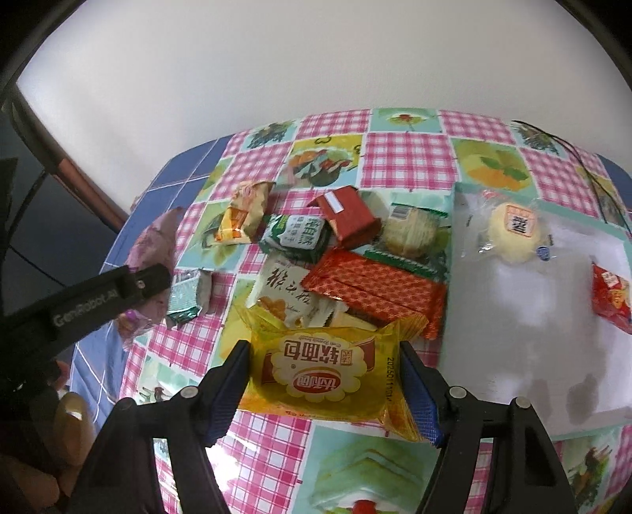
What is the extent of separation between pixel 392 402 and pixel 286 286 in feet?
0.475

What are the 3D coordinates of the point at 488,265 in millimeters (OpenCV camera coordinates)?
(160, -13, 192)

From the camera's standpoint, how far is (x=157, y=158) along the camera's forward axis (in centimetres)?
60.9

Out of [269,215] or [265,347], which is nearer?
[265,347]

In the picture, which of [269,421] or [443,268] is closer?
[269,421]

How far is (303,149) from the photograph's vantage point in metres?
0.344

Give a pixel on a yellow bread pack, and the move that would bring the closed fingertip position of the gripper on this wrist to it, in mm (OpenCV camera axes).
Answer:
[322,376], offset (0, 4, -32)

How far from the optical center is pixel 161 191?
462 mm

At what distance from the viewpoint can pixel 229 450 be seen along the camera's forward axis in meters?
0.177

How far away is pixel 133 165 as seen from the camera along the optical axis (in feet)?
2.161

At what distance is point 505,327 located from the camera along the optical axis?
16.4 cm

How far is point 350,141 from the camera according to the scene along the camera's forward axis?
0.321 m

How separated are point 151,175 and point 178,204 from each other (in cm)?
53.7

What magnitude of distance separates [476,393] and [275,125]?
52.1 centimetres

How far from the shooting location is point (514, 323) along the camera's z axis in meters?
0.161

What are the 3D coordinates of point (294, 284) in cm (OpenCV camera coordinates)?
(-2.3, 0.5, 21.8)

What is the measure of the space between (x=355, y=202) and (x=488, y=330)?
177 mm

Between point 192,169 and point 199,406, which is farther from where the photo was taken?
point 192,169
